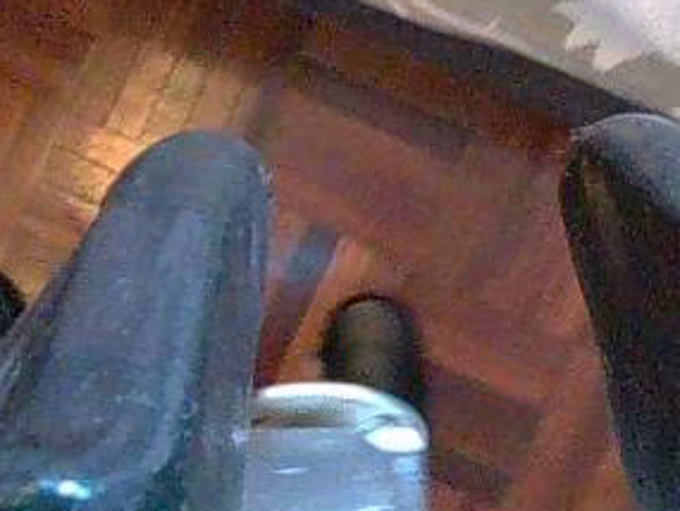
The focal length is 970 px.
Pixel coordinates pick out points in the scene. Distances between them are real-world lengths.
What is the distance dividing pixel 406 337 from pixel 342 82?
182 millimetres

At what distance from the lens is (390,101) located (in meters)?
0.662

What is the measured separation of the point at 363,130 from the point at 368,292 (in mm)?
114

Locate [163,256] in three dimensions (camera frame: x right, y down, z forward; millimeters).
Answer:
(-13, 0, 70)

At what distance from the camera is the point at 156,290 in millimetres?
67

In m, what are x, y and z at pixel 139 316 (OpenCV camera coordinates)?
(-0.013, 0.004, 0.065)

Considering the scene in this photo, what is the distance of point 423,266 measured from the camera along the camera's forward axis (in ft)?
2.203

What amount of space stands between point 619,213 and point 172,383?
0.045 m

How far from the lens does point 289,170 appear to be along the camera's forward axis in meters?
0.671

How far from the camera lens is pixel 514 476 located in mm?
679

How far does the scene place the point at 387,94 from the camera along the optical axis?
661mm

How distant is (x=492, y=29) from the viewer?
44.4 centimetres

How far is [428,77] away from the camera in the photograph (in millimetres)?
658

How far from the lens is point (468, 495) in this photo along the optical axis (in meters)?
0.682

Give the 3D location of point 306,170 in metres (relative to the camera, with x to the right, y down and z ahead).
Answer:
(-0.024, -0.059, 0.671)
